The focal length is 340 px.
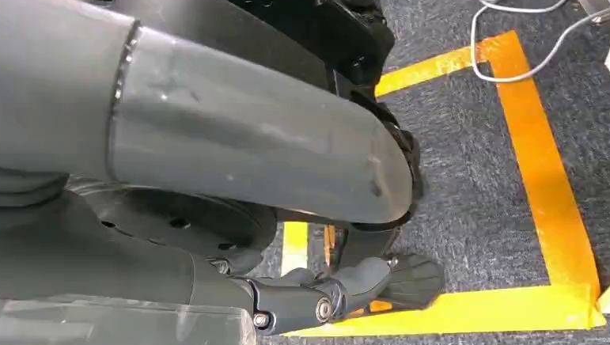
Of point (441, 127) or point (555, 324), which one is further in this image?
point (441, 127)

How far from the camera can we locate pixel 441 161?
0.683 meters

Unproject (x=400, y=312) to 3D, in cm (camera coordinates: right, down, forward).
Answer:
(16.5, 24.2, 58.5)

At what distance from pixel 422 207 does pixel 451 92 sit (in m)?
0.273

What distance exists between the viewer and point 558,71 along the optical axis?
661 millimetres

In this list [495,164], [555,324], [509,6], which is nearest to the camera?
[555,324]

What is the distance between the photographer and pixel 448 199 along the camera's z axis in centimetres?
64.2

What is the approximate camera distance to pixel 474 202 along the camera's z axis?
2.028 ft

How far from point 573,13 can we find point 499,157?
1.165 feet

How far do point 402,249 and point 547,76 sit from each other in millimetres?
436

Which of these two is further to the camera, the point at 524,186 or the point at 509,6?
the point at 509,6

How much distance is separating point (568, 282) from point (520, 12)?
0.584m

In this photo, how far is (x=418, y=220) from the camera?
65.0cm

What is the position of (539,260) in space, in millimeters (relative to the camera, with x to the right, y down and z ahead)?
(364, 137, 531)

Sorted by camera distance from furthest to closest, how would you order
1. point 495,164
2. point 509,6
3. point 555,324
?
point 509,6 → point 495,164 → point 555,324

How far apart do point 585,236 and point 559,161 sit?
0.442 feet

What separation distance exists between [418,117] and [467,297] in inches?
15.06

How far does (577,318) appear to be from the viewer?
1.566 ft

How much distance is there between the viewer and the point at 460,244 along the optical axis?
595mm

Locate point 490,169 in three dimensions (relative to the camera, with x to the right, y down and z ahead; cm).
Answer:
(33.9, -0.5, 63.1)

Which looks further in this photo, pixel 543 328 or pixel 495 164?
pixel 495 164

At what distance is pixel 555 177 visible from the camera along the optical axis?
0.576 meters

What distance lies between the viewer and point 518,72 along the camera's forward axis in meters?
0.697
